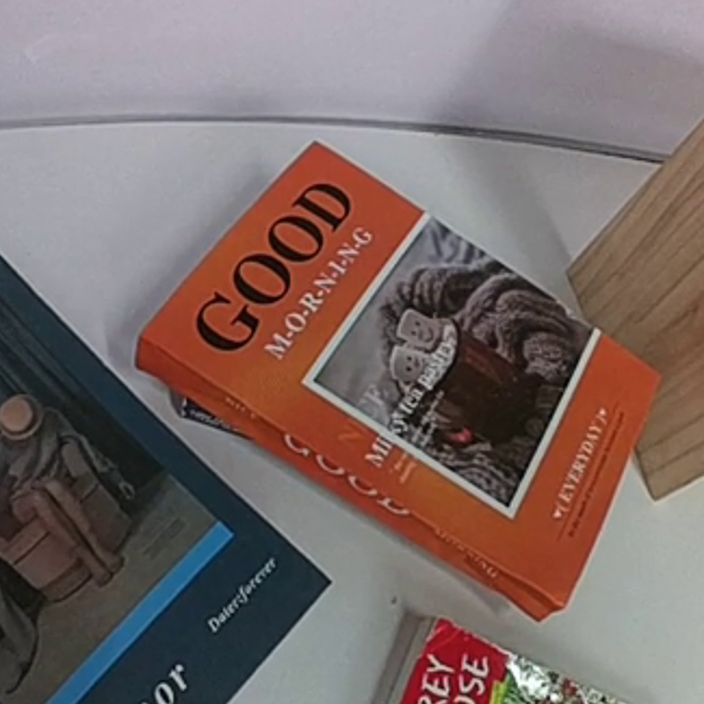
| closer one (the orange GOOD book near (364, 343), the blue Humor book near (70, 572)) | blue Humor book |
| the orange GOOD book near (364, 343) real-world length (cm) | 26.7 |
